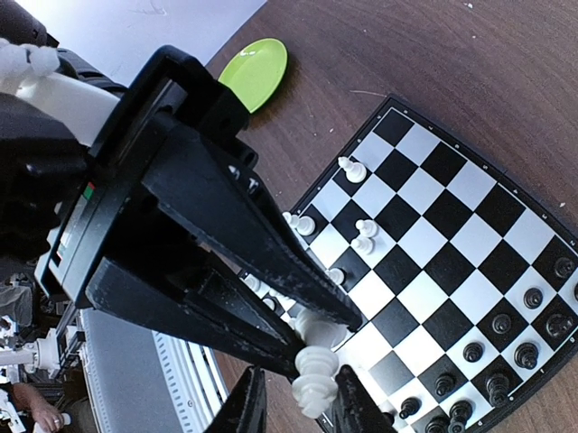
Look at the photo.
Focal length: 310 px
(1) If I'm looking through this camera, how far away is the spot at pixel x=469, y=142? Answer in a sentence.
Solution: It's 24.5 cm away.
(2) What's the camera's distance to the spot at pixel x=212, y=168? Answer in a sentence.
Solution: It's about 7.7 cm away.
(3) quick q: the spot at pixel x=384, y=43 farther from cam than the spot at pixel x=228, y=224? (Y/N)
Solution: Y.
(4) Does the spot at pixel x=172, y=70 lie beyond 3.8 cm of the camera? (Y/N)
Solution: Y.
